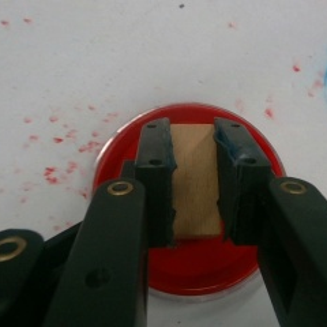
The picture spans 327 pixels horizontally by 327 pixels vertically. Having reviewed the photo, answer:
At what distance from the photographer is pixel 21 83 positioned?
0.150 meters

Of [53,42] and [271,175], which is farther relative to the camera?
[53,42]

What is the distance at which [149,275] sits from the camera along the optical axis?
10.7 cm

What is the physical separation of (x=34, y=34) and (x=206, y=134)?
0.370 ft

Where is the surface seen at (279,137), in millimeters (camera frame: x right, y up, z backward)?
(55, 12, -136)

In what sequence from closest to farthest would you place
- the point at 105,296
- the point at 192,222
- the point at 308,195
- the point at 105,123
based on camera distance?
the point at 105,296 < the point at 308,195 < the point at 192,222 < the point at 105,123

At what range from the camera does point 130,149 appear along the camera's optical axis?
0.123 m

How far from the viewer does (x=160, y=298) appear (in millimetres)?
118

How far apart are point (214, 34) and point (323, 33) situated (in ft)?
0.188

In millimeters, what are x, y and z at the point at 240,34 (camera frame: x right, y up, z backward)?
(40, 67, -153)

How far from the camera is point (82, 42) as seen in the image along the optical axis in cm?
15.5

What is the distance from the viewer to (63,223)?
128 mm

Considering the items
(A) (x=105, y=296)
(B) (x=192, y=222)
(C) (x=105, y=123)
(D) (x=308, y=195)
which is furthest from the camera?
(C) (x=105, y=123)

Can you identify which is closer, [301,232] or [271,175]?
[301,232]

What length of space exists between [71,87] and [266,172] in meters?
0.107

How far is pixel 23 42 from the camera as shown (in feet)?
0.514

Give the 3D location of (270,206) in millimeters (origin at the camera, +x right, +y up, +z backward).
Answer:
(28, -11, -76)

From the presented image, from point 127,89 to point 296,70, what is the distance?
85 mm

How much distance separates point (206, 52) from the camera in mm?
151

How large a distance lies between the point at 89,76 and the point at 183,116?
0.056 meters

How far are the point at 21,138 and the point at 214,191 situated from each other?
0.312 feet

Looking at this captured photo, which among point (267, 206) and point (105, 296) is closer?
point (105, 296)

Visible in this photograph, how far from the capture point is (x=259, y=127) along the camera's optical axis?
0.138m
